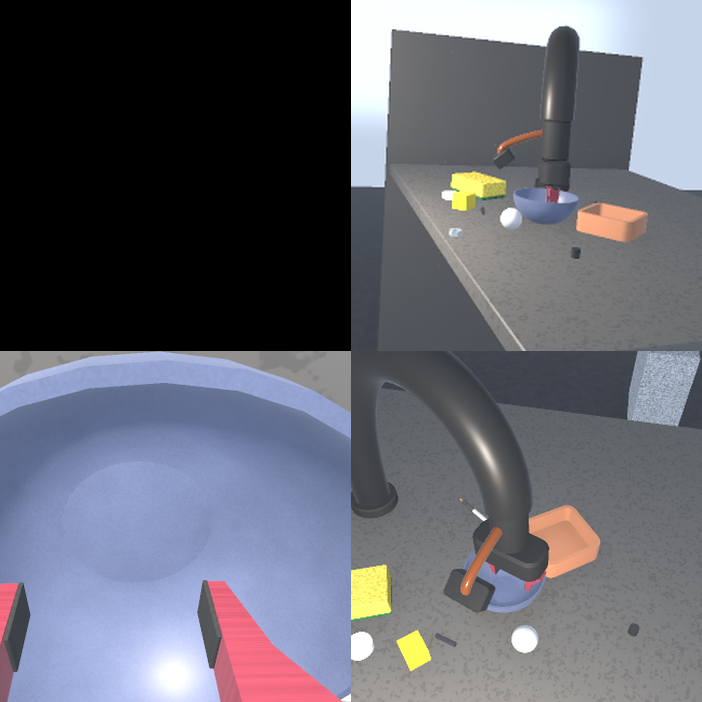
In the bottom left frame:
the bowl from gripper fingertips ... 25 millimetres
